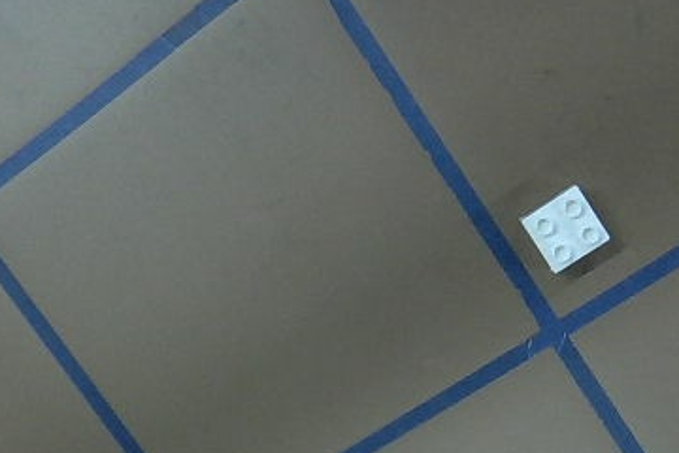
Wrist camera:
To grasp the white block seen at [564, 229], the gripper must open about 3.1 cm.
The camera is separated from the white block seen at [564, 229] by 43.2 cm.
